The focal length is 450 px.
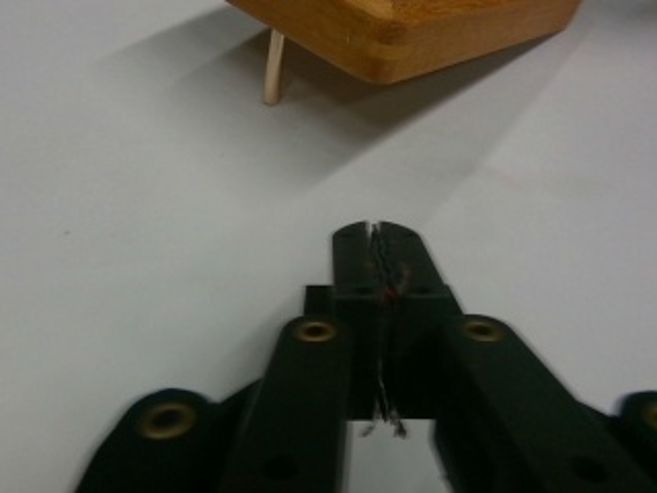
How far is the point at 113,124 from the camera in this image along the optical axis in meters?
0.18

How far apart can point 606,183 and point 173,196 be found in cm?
16.3

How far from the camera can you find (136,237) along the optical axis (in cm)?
15.2

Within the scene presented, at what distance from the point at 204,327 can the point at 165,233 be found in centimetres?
4.0

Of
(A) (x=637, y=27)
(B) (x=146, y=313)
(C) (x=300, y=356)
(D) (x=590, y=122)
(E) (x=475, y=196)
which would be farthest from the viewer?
(A) (x=637, y=27)

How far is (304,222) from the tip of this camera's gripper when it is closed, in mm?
49

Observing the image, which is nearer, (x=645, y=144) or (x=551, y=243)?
(x=551, y=243)

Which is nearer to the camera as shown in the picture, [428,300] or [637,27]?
[428,300]

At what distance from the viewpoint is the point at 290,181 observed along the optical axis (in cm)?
16.7

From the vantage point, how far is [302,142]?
0.589ft

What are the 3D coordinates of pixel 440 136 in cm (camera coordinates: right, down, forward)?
(4.6, -4.5, 18.2)

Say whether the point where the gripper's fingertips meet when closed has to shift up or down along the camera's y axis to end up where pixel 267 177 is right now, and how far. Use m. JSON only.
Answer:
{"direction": "up", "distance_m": 0.034}

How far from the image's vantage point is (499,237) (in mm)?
153

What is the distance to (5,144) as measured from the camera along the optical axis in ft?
0.58

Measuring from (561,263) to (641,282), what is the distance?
2.5 cm

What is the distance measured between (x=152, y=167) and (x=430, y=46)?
0.359 feet

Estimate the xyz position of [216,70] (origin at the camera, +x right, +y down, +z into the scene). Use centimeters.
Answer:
(-5.2, -8.2, 20.7)

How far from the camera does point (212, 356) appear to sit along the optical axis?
0.13m

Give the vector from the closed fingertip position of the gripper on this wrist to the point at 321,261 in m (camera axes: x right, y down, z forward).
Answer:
(-0.013, -0.002, 0.034)

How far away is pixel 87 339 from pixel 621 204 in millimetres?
186

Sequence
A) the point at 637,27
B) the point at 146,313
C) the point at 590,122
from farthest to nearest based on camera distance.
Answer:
the point at 637,27 > the point at 590,122 > the point at 146,313

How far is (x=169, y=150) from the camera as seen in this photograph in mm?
176

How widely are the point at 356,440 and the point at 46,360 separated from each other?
0.297 feet

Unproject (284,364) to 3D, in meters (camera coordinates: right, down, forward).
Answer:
(-0.007, 0.017, 0.066)

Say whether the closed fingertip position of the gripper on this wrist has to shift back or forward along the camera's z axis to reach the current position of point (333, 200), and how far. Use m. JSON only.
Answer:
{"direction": "forward", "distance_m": 0.049}

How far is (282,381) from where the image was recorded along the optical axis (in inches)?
2.47

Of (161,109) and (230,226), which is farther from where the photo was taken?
(161,109)
